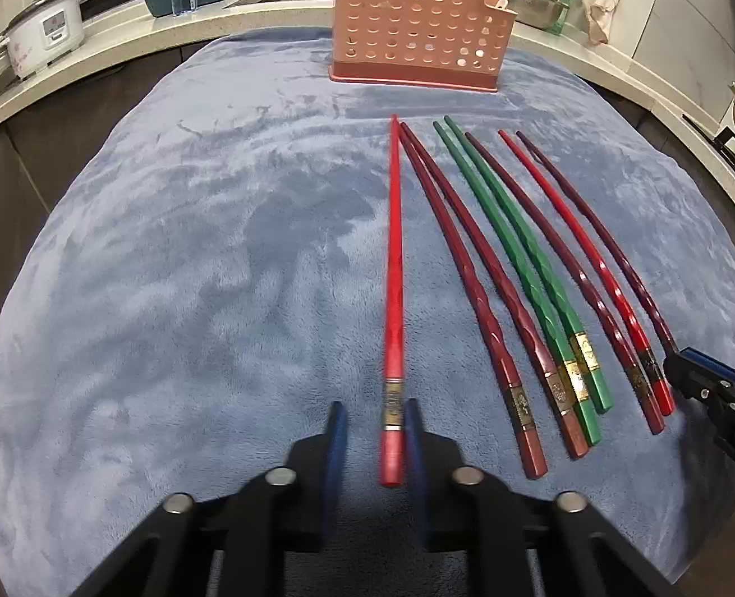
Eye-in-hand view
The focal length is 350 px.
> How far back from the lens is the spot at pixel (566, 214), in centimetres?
Approx. 20 centimetres.
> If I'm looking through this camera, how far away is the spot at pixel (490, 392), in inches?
Approx. 5 inches.
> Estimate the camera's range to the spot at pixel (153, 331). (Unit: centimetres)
Approx. 13 centimetres.
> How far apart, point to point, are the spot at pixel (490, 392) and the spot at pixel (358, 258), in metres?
Approx. 0.08 metres.
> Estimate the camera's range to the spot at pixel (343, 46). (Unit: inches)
Approx. 11 inches.
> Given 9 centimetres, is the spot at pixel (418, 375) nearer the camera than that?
No.
